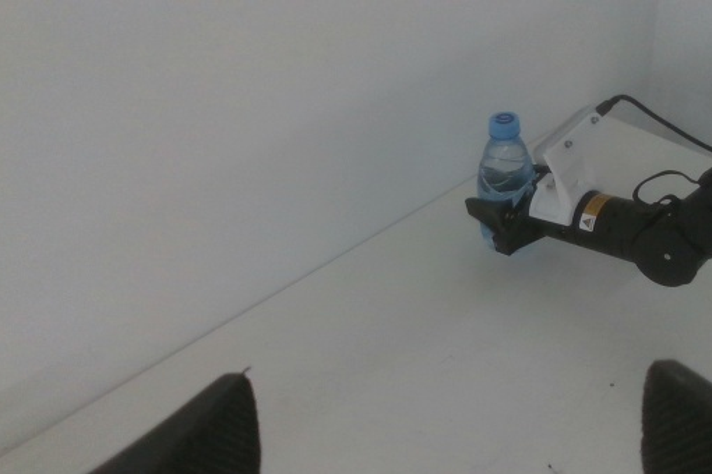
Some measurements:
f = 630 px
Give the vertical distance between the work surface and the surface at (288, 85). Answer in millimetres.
It's 235 millimetres up.

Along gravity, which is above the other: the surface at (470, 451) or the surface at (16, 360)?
The surface at (16, 360) is higher.

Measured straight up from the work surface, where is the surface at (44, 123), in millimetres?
Its height is 291 millimetres.

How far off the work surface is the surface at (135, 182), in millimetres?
It's 210 millimetres up.

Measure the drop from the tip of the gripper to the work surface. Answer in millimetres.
The tips are 402 millimetres up.

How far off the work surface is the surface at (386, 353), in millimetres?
Its height is 0 millimetres.

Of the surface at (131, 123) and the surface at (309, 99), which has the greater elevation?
The surface at (131, 123) is higher.

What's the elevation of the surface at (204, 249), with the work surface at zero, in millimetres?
It's 107 millimetres up.

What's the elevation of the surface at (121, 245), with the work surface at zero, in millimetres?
Its height is 157 millimetres.

